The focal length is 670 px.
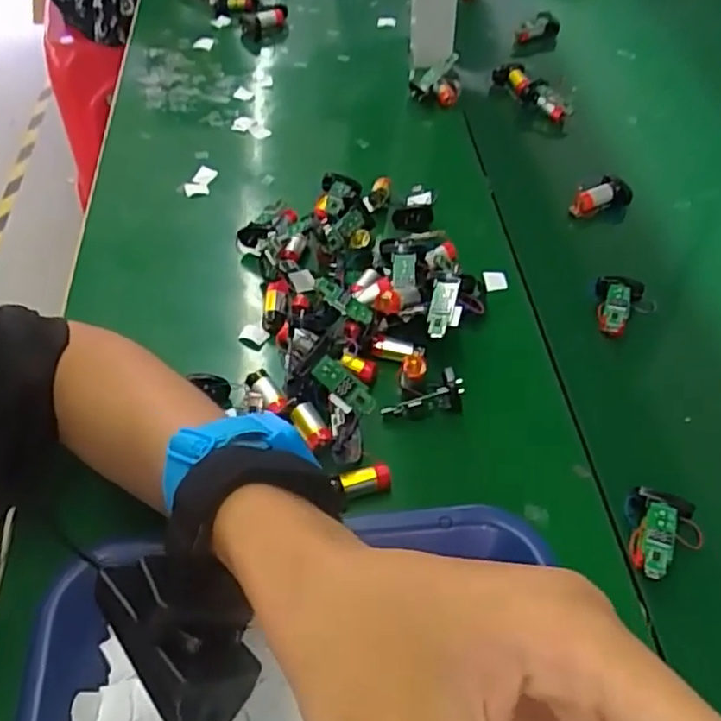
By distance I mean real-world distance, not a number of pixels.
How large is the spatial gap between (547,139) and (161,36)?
44.0cm

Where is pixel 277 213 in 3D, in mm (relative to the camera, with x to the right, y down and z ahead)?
(-65, -115, 525)

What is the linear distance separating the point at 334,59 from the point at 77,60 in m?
0.829

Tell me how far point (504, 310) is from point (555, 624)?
1.247 ft

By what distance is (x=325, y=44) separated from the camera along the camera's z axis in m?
0.751

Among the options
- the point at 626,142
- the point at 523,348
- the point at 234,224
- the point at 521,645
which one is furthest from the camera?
the point at 626,142

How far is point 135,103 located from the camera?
2.157 feet

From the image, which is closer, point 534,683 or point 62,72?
point 534,683

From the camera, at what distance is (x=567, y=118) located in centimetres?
66.1

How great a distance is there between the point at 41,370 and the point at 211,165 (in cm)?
33.1

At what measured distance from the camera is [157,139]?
2.028ft

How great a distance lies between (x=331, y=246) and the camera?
0.500 metres

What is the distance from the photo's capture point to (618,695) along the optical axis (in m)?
0.134

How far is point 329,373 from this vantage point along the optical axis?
389 millimetres

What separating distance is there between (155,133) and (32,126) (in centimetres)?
176.3

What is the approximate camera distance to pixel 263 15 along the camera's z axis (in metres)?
0.758

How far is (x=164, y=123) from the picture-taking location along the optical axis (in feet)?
2.093

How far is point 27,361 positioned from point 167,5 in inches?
26.76

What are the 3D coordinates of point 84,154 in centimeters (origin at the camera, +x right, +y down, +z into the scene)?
(-62.5, -46.7, 150.9)

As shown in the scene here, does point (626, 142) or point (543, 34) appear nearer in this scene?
point (626, 142)

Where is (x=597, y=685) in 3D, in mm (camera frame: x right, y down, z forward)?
(48, 66, 135)

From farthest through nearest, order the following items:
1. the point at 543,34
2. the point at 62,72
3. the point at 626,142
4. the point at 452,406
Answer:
the point at 62,72 > the point at 543,34 > the point at 626,142 > the point at 452,406
